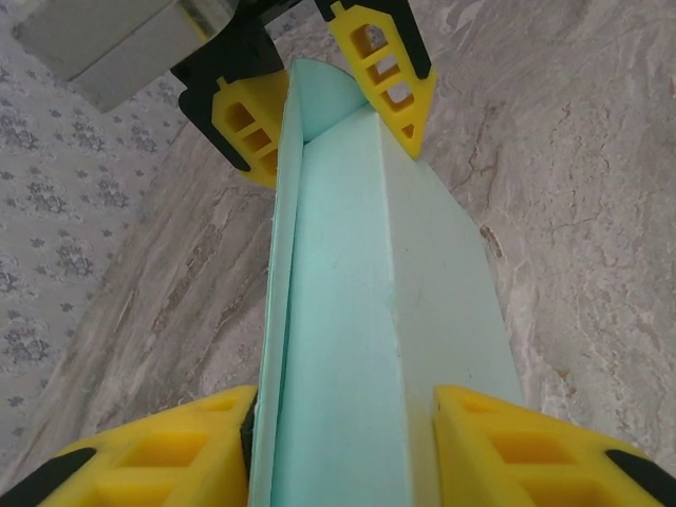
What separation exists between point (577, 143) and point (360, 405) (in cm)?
20.1

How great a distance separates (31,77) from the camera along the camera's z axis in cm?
54.5

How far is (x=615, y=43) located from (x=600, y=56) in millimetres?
10

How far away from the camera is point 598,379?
0.521 feet

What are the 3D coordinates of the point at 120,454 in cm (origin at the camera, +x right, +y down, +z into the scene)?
(-3.4, 3.0, 6.2)

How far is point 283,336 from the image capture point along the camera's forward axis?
0.348ft

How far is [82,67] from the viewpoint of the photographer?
90 mm

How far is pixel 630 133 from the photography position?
0.205 metres

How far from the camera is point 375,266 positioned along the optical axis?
0.110 metres

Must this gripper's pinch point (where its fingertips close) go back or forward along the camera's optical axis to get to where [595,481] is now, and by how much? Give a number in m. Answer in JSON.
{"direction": "back", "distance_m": 0.037}

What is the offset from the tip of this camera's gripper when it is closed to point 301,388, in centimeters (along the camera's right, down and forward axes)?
(-1.1, -0.3, 0.5)

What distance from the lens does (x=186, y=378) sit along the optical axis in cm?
31.7

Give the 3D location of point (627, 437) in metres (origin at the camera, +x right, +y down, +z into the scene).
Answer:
(0.100, 0.065, 0.145)

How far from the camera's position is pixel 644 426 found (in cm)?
14.4

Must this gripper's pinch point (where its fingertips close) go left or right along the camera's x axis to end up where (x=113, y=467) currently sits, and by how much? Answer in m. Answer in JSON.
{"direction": "left", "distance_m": 0.034}

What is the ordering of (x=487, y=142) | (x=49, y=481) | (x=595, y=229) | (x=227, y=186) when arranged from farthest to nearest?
(x=227, y=186) → (x=487, y=142) → (x=595, y=229) → (x=49, y=481)

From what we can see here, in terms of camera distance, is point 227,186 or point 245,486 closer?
point 245,486

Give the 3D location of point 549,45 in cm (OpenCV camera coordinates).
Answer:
(13.7, -13.8, 27.1)

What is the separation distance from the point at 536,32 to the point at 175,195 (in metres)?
0.439

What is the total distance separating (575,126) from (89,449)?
0.834 feet

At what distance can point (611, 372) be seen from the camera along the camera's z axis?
15.8 centimetres

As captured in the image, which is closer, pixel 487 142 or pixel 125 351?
pixel 487 142

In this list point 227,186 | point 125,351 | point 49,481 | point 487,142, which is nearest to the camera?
point 49,481

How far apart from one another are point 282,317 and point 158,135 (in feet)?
2.226

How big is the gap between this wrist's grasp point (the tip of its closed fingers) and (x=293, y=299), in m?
0.035

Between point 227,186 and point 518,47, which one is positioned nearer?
point 518,47

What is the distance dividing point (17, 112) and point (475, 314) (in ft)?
2.045
